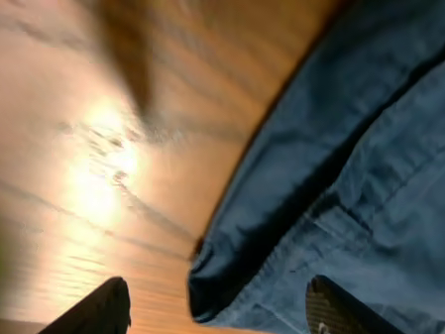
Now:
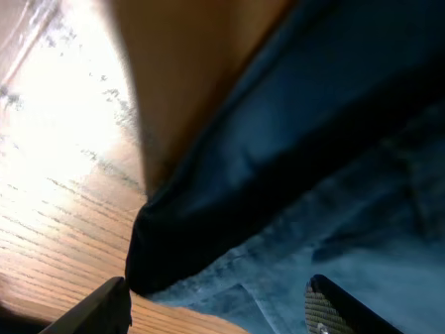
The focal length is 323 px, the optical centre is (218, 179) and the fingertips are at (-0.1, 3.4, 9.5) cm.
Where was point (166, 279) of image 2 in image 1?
[212, 312]
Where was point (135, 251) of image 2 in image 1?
[192, 299]
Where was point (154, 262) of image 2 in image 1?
[204, 301]
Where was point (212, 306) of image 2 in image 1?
[245, 322]
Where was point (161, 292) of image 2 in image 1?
[211, 320]
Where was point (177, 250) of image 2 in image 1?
[216, 290]
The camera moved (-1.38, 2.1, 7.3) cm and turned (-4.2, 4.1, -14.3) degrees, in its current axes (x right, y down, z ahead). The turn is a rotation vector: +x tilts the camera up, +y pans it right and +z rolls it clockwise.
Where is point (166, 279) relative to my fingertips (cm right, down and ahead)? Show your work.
In image 1: (212, 312)
Lens distortion: small
With the camera's turn undone = (212, 312) rotated by (4.2, -4.1, 14.3) degrees = (160, 278)
Parallax in x = 160 - 166 = -6 px, too small to triangulate
Depth ≈ 10.8 cm
Right of the camera = (x - centre x) * depth / focal length = (166 - 218) * 10.8 / 323 = -1.7 cm
Down from the camera = (y - centre y) * depth / focal length = (279 - 179) * 10.8 / 323 = 3.3 cm
From the fingertips = (right, down, depth) - fingertips = (-1.7, 3.3, 10.8) - (-0.1, 3.4, 9.5) = (-1.6, -0.1, 1.3) cm
Would closing now pinch that exact spot? maybe
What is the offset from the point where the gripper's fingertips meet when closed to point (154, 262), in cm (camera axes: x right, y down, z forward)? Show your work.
In image 1: (204, 301)
Lens distortion: small
With the camera's turn undone = (204, 301) rotated by (4.2, -4.1, 14.3) degrees = (155, 266)
Parallax in y = 266 - 262 = 4 px, too small to triangulate
Depth ≈ 10.8 cm
Right of the camera = (x - centre x) * depth / focal length = (154 - 218) * 10.8 / 323 = -2.1 cm
Down from the camera = (y - centre y) * depth / focal length = (262 - 179) * 10.8 / 323 = 2.8 cm
From the fingertips = (right, down, depth) - fingertips = (-2.1, 2.8, 10.8) - (-0.1, 3.4, 9.5) = (-2.0, -0.6, 1.3) cm
Would closing now pinch that exact spot? maybe
